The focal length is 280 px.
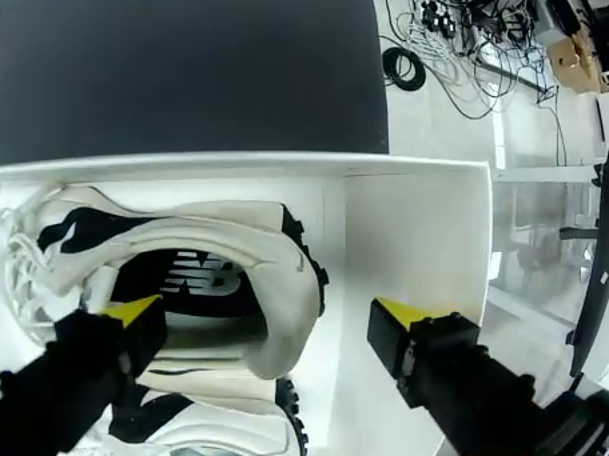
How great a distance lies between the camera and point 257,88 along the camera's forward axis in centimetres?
19.3

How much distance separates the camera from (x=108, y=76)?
0.168 metres

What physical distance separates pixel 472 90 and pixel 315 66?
127.5 cm

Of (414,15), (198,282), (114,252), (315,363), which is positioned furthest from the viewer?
(414,15)

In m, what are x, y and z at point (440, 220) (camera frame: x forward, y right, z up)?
(0.105, 0.055, 0.002)

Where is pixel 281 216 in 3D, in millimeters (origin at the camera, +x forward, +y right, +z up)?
(192, -16, 8)

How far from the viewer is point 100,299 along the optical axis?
0.305ft

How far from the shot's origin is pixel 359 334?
19.8 cm

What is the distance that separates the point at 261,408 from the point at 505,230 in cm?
142.3

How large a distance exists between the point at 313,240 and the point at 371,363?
0.101 metres

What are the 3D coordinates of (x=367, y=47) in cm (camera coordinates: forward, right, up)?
(20.2, 6.0, 15.3)

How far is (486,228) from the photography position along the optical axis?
7.9cm

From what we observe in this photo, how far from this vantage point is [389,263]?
0.155m

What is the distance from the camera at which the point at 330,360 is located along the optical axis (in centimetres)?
23.1

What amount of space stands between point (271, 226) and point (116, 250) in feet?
0.341

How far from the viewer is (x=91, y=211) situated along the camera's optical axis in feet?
0.479

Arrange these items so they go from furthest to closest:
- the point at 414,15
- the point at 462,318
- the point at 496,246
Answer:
1. the point at 496,246
2. the point at 414,15
3. the point at 462,318

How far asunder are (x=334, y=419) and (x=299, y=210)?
0.698 feet

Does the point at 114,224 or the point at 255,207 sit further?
the point at 255,207

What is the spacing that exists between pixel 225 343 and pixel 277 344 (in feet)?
0.179

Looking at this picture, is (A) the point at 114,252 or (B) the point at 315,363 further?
(B) the point at 315,363

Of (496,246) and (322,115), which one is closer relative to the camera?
(322,115)

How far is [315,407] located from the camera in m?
0.238
